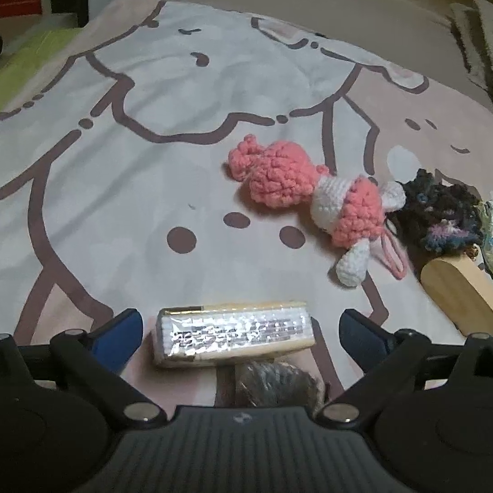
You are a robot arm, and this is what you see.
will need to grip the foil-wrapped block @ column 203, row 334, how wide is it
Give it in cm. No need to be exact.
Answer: Probably around 3 centimetres.
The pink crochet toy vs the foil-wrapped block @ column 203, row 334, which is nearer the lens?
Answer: The foil-wrapped block, by the look of it.
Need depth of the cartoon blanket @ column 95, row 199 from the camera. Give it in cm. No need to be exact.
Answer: It's roughly 22 centimetres from the lens.
